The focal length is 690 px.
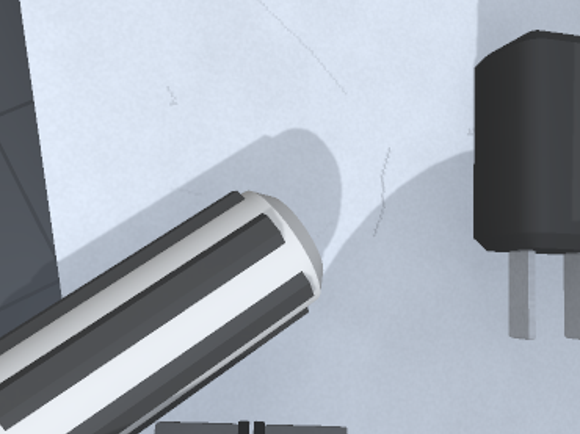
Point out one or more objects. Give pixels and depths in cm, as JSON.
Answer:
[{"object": "charger", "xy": [552, 165], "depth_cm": 12.5}, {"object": "screwdriver", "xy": [80, 379], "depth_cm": 9.7}]

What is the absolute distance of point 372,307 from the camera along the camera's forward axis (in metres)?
0.136

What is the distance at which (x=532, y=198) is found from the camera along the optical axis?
125mm

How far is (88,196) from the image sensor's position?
0.122m

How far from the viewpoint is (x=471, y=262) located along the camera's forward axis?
0.470ft

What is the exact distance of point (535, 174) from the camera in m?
0.125

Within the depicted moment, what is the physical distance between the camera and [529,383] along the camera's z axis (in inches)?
5.69

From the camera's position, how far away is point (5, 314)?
0.118m

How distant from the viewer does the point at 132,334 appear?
0.099m

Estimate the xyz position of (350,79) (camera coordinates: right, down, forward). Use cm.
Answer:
(1.2, -2.8, 13.9)
